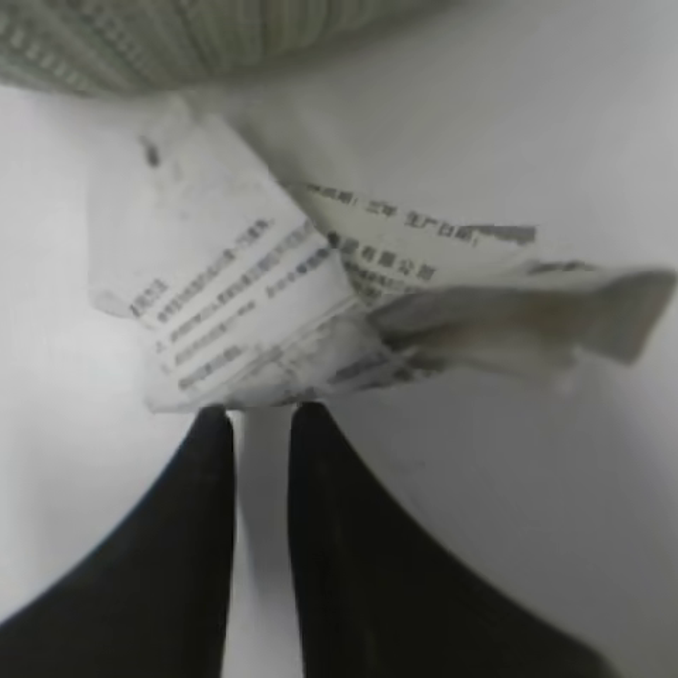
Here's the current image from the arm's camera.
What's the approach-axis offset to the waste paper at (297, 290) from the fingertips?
Around 0.009 m.
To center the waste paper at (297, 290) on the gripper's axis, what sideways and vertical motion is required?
Right: 0.006 m and up: 0.028 m.
